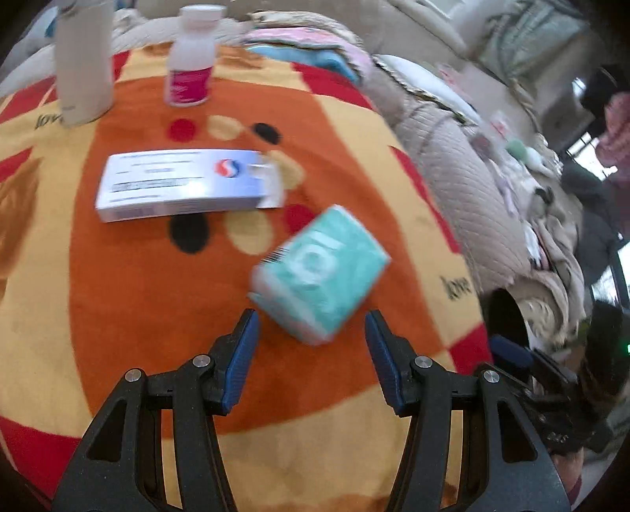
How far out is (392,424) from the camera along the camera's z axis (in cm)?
13.0

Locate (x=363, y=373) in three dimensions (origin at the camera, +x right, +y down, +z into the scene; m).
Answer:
(0.033, 0.075, 0.141)

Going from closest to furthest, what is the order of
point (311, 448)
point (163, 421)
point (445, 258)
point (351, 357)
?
point (163, 421) < point (311, 448) < point (351, 357) < point (445, 258)

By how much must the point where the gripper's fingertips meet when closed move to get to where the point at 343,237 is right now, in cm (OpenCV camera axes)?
(1.9, -4.7, 1.4)

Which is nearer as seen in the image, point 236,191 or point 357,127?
point 236,191

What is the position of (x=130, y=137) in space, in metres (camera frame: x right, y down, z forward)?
(-0.155, -0.102, 0.145)

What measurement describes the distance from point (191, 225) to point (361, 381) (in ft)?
0.483

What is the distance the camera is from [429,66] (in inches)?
43.30

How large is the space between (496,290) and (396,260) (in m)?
0.256

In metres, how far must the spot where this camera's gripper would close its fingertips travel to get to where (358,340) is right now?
0.042

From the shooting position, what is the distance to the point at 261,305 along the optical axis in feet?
0.438

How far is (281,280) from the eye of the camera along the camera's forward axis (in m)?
0.121

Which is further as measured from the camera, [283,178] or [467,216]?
[467,216]

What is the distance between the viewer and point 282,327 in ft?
0.447

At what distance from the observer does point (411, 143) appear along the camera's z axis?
0.925 meters

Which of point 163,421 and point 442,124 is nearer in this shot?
point 163,421

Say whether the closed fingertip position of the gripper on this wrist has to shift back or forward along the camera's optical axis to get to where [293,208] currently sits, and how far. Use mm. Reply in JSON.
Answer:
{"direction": "forward", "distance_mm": 45}

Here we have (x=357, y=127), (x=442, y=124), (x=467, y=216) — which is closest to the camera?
(x=357, y=127)

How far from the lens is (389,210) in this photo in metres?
0.216

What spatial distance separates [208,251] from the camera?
0.138 meters

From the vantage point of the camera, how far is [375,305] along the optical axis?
167 mm

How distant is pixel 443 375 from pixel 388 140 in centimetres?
31.5

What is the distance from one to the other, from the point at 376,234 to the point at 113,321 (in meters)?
0.198

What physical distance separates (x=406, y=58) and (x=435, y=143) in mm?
913

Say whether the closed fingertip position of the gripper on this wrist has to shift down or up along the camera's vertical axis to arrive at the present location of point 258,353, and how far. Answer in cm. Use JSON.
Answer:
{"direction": "down", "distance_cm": 1.9}

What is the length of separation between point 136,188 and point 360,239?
14.5cm

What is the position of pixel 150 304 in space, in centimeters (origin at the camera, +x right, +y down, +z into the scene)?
(-9.0, 2.6, 11.1)
